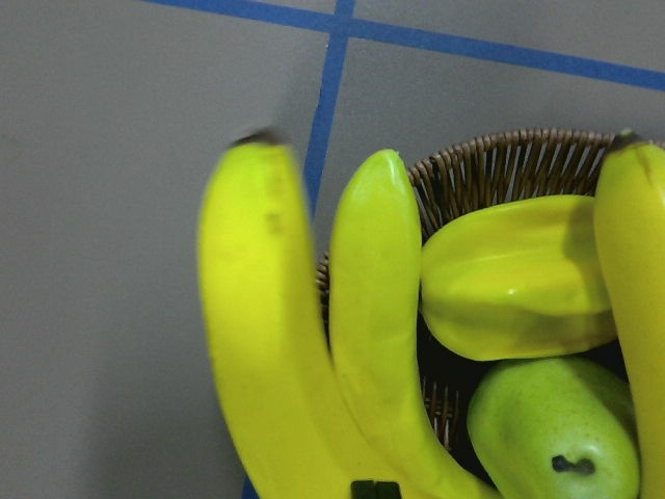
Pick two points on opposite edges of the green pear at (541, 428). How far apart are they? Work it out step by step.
Actual size ≈ 5.8 cm
Edges: (468, 428), (635, 428)
Size in pixels = 635 - 468 = 167 px
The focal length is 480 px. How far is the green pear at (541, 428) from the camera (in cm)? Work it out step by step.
Depth = focal length · actual size / size in pixels = 480 · 5.8 / 167 = 16.7 cm
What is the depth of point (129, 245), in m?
0.250
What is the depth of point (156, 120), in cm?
25.3
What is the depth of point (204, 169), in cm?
25.2
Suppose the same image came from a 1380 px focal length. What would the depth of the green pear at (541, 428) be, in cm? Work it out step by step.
Depth = focal length · actual size / size in pixels = 1380 · 5.8 / 167 = 47.9 cm
